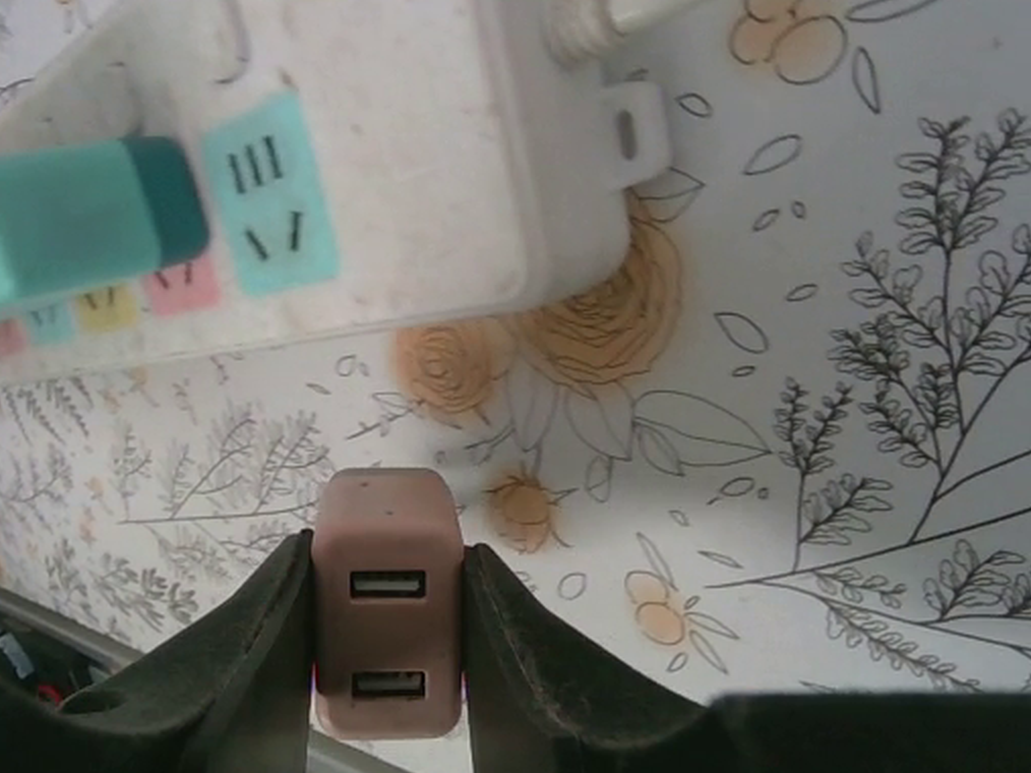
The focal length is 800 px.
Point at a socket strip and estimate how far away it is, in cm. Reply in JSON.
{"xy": [397, 112], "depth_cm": 12.7}
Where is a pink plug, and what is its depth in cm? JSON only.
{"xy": [387, 621], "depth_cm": 13.1}
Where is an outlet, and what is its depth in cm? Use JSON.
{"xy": [271, 190], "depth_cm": 15.4}
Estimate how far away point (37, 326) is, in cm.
25.6
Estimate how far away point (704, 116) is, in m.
0.125
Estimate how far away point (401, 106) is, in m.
0.126
